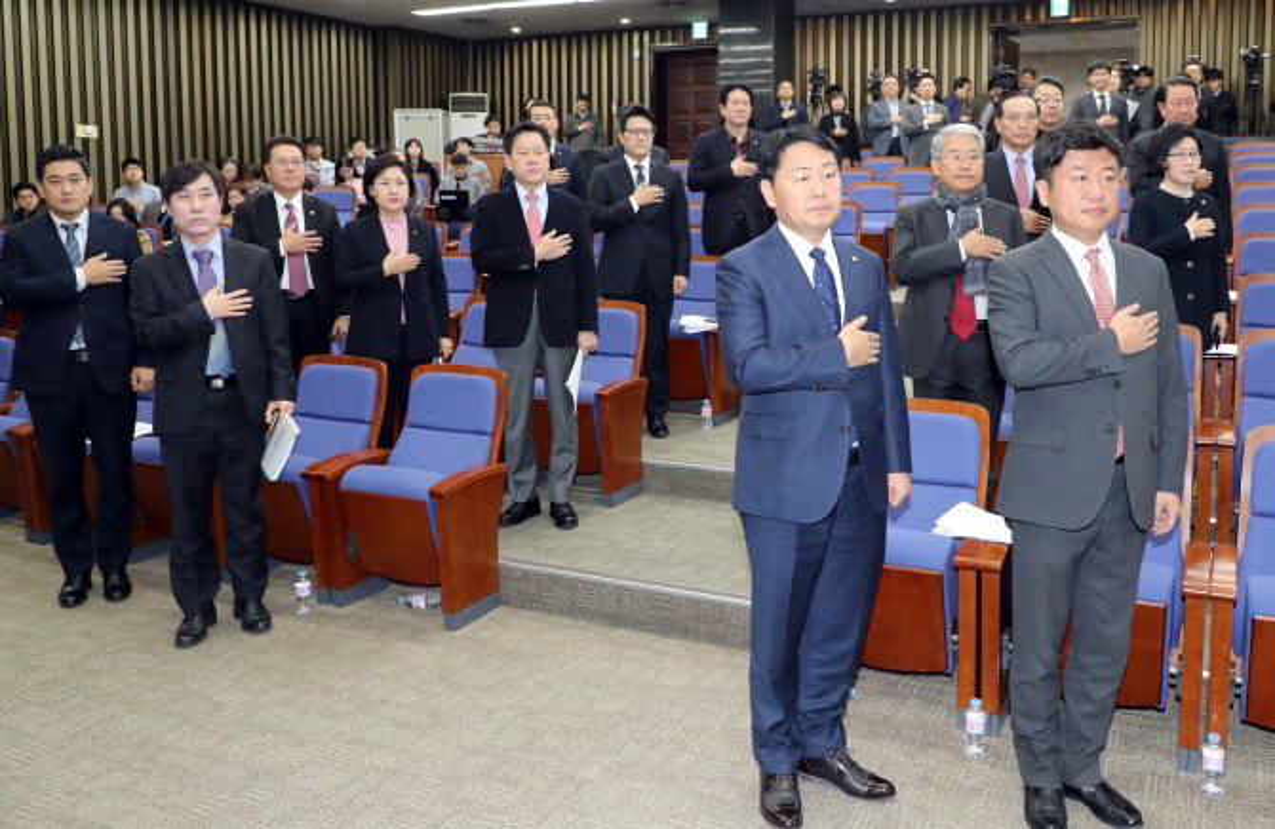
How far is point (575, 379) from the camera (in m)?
3.920
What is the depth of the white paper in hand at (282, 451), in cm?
336.1
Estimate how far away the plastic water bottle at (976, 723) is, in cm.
262.3
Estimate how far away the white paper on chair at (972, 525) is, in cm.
248.8
